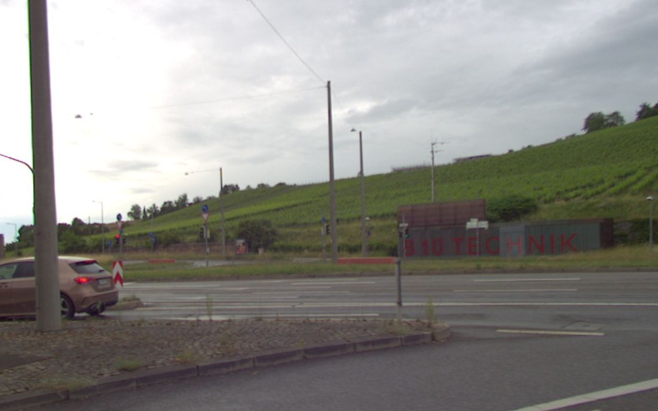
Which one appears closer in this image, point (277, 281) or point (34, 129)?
point (34, 129)

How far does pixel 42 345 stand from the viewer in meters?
8.35

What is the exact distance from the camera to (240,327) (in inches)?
393

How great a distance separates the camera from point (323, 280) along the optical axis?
79.6 feet

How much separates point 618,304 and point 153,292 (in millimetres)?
14508

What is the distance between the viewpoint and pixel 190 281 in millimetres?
26951

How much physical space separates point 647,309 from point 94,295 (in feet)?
35.5

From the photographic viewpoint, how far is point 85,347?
819 cm

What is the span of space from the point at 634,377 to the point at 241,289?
50.1ft

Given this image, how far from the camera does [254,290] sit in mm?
19616

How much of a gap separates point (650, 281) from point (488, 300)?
5.55 meters

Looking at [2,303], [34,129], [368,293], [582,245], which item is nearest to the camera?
[34,129]

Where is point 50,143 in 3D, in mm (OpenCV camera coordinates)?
(-4592, -1020, 10021)

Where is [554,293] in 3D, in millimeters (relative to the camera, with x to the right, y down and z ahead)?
(5278, 2056, 15809)

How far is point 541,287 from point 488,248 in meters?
42.4

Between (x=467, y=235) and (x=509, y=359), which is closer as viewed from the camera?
(x=509, y=359)

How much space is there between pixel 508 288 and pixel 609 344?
8.49 m

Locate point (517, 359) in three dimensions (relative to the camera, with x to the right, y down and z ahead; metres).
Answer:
(2.25, 1.83, 7.93)

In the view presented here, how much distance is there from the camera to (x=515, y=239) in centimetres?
5736

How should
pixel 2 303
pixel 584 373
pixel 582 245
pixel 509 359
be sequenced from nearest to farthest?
pixel 584 373 → pixel 509 359 → pixel 2 303 → pixel 582 245

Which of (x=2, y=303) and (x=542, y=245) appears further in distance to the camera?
(x=542, y=245)

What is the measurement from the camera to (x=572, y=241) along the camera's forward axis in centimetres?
5468

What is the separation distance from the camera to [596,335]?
9.66 m
